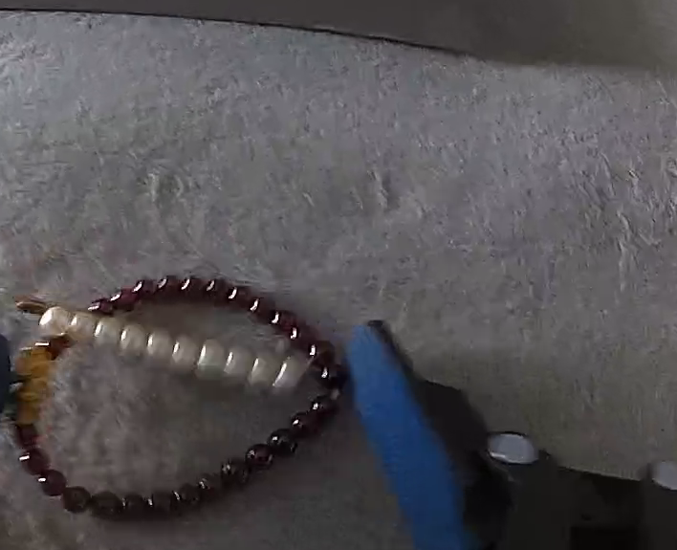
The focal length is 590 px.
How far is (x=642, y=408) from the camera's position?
130mm

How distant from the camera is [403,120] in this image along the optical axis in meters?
0.17

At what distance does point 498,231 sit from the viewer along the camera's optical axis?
0.15m

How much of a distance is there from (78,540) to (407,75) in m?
0.15

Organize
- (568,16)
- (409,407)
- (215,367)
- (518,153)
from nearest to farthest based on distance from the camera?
(409,407), (215,367), (518,153), (568,16)

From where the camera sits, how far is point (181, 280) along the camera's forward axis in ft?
0.44

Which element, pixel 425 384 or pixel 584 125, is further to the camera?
pixel 584 125

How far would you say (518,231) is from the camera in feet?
0.50

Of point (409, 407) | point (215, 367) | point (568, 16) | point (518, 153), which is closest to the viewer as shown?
point (409, 407)

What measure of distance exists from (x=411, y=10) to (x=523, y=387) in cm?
11.4

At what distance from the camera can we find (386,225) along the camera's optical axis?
0.15 metres

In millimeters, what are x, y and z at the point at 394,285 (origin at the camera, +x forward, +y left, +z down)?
(140, -13, 3)

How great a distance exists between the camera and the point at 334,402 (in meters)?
0.12

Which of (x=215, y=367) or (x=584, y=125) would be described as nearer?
(x=215, y=367)

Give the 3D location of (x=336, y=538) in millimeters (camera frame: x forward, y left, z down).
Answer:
(110, -2, 52)

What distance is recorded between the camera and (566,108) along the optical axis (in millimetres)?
176

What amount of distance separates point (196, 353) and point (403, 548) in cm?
6.1

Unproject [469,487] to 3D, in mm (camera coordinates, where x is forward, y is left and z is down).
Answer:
(78, -20, 30)

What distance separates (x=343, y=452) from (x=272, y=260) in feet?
0.16

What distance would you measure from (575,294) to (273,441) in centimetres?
8.3

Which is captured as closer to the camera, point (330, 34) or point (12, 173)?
point (12, 173)

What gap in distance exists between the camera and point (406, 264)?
0.471 feet

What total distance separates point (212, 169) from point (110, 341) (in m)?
0.05
